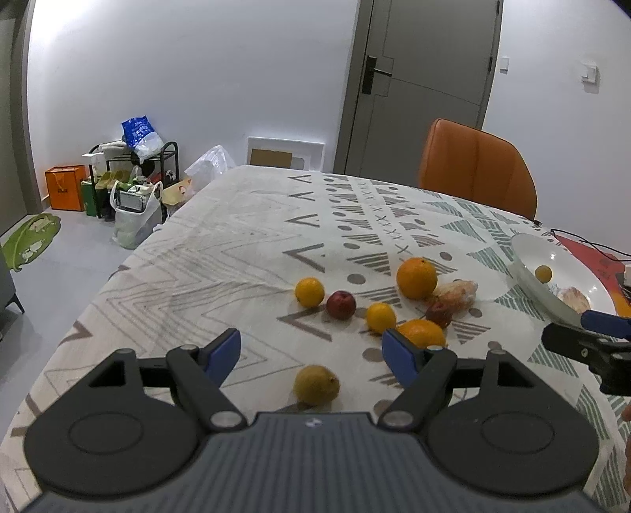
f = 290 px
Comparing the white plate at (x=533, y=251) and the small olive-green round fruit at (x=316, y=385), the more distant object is the white plate.
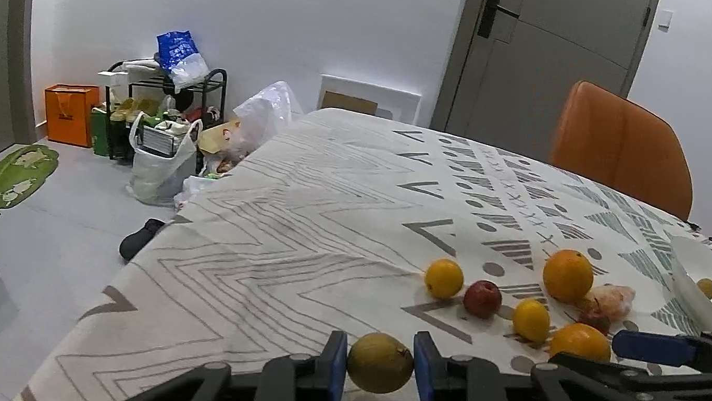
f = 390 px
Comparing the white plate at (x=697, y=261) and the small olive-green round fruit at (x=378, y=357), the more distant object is the white plate.
